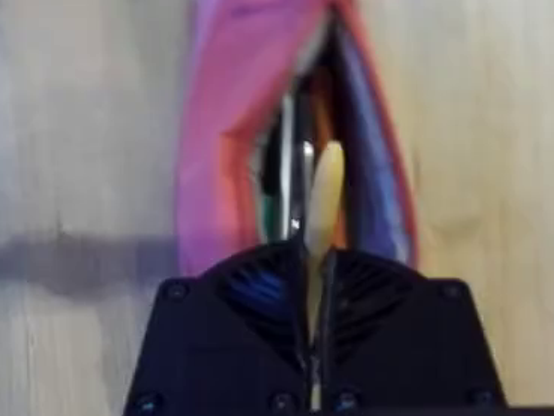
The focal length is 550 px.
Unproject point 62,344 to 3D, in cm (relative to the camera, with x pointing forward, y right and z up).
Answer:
(29.2, -11.1, -7.1)

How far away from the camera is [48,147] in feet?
0.953

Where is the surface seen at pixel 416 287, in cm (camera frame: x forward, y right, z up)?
(15.5, 4.0, -2.3)

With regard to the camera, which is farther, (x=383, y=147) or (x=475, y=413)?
(x=383, y=147)

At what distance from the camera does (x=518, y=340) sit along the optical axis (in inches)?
14.50

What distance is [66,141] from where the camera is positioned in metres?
0.293

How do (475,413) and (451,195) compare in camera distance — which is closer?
(475,413)

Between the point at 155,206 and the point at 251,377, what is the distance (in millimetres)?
193

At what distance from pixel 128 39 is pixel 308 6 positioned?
117 mm

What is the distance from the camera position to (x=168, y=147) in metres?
0.307

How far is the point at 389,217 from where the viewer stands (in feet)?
0.780

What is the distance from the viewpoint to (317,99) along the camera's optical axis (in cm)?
24.6

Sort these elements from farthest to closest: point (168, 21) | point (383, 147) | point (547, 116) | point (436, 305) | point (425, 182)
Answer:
1. point (547, 116)
2. point (425, 182)
3. point (168, 21)
4. point (383, 147)
5. point (436, 305)

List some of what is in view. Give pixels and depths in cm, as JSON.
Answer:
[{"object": "open bag", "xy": [224, 125], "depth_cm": 24.3}, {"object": "thin tan pen", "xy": [326, 192], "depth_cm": 19.0}]

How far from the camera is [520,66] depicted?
0.369 m

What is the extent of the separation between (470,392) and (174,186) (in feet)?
0.715

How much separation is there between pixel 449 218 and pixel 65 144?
234 mm

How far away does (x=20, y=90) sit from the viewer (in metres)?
0.287
